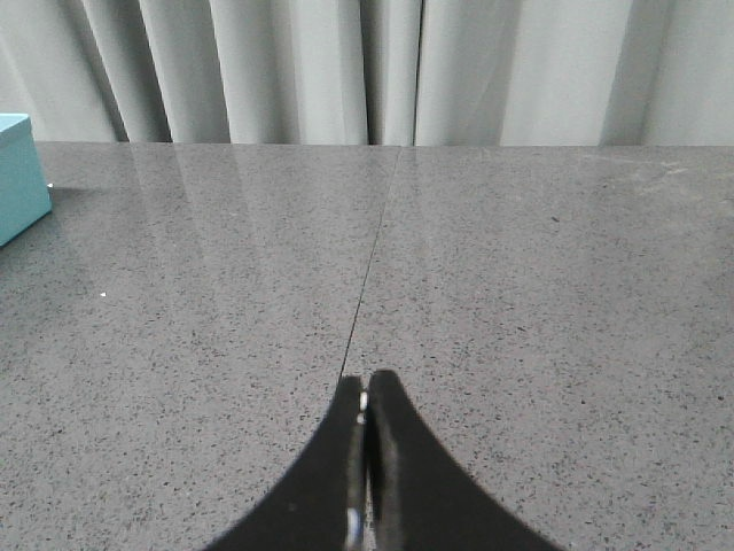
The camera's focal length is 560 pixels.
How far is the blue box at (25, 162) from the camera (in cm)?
55.0
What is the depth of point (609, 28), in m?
0.623
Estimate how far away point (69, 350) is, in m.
0.414
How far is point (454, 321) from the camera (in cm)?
42.1
